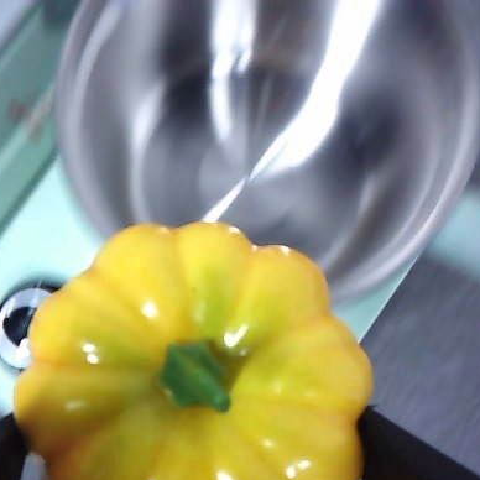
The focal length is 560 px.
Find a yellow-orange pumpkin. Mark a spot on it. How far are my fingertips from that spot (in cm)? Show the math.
Where the fingertips would meet: at (193, 428), depth ≈ 12.3 cm
Yellow-orange pumpkin: at (192, 396), depth ≈ 10.2 cm
Forward = object depth − fingertip depth = 10.2 − 12.3 = -2.1 cm
Right of the fingertips ≈ 0.0 cm
Down from the fingertips ≈ -1.1 cm
Distance = √(forward² + right² + down²) = √((-2.1)² + 0.0² + (-1.1)²) = 2.4 cm
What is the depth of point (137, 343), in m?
0.11
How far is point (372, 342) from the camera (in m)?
0.34
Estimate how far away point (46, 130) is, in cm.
27.9
